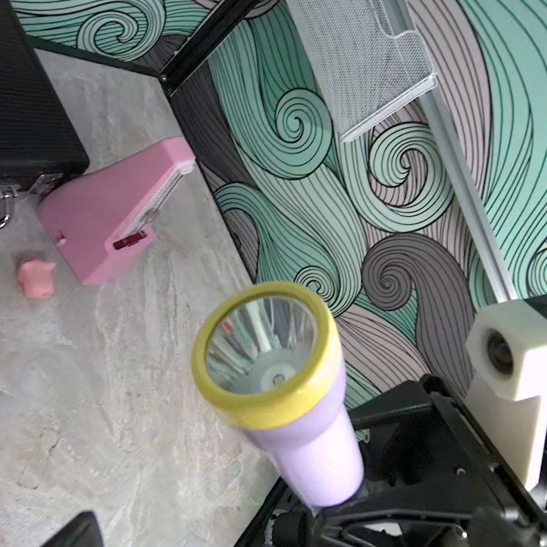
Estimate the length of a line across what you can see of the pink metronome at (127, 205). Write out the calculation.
Physical span ≈ 10.9 cm
Edge pixels: (105, 167), (149, 244)
Apparent span = √((149 − 105)² + (244 − 167)²) = 89 px
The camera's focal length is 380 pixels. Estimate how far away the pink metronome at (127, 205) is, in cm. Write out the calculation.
Depth = focal length × physical span / apparent span = 380 × 10.9 / 89 = 46.5 cm
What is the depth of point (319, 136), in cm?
69.4
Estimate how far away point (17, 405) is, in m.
0.381
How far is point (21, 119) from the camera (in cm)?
41.3
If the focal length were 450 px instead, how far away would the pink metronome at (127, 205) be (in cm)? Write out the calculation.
Depth = focal length × physical span / apparent span = 450 × 10.9 / 89 = 55.1 cm
